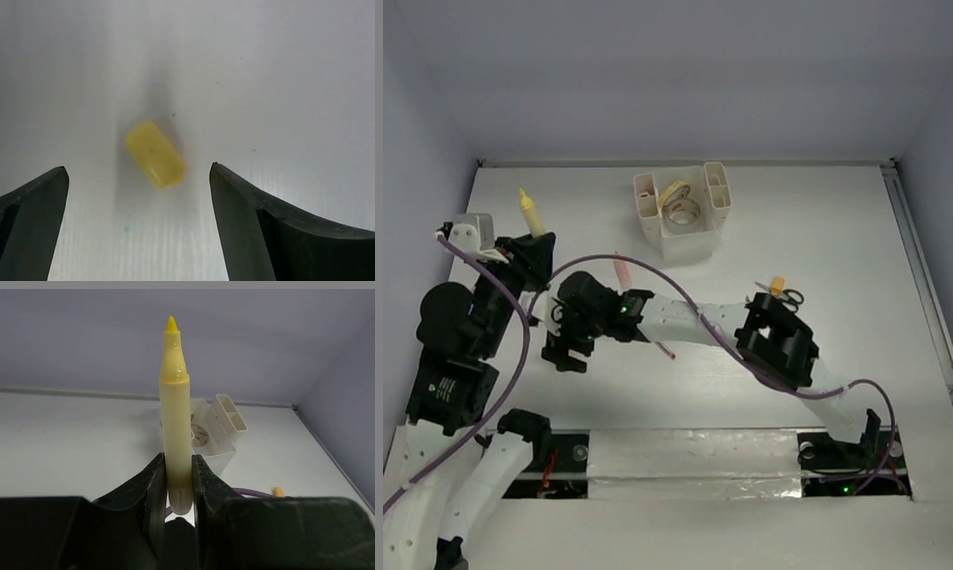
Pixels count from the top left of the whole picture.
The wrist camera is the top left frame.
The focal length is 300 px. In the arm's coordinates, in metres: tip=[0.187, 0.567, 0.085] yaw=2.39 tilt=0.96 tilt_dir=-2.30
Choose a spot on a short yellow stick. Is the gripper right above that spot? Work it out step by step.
Short yellow stick: pixel (155, 154)
Spot straight below the gripper: (143, 167)
Error right in the picture ≈ 0.009 m
Error up in the picture ≈ 0.008 m
Picture right, in the arm's axes = (cos(yaw), sin(yaw)) = (cos(2.39), sin(2.39)) = (-0.731, 0.683)
Picture up, in the arm's axes = (-sin(yaw), cos(yaw)) = (-0.683, -0.731)
Move = error right × picture right + error up × picture up = 0.009 × (-0.731, 0.683) + 0.008 × (-0.683, -0.731) = (-0.012, 0.000) m
New position = tip + move = (0.187, 0.567) + (-0.012, 0.000) = (0.175, 0.567) m
Distance to move = √((-0.012)² + 0.000²) = 0.012 m
Lined up (within 0.02 m)? 0.012 < 0.02, so yes
